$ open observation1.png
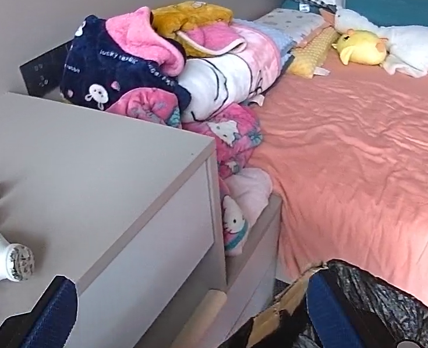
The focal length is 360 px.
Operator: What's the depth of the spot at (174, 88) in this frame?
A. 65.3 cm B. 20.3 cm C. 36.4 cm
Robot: A
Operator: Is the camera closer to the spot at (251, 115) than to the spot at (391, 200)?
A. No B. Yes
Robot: A
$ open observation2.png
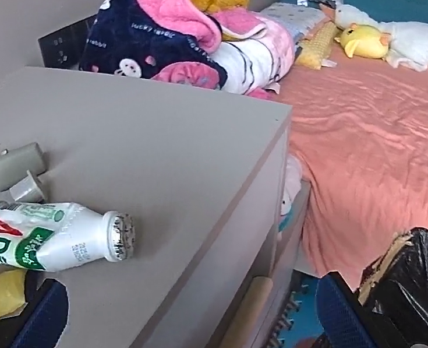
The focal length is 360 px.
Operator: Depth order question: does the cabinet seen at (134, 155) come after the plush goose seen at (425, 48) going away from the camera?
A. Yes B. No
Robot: B
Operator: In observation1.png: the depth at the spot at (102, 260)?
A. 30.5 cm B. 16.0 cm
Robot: A
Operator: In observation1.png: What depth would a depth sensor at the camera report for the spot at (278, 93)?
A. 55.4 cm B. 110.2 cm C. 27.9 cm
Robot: B
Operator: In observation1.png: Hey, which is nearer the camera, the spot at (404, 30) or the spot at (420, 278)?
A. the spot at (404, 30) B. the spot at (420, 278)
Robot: B
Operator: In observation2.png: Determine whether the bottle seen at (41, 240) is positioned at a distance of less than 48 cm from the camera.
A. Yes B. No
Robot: A
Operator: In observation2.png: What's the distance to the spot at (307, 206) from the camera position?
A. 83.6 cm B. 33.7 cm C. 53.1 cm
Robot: A
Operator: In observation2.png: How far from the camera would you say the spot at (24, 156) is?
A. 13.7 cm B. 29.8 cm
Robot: B
